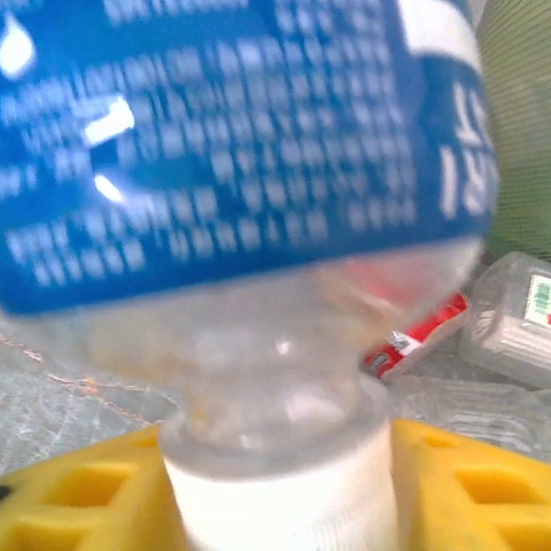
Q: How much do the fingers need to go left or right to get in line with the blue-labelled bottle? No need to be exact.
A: 1 centimeter to the left
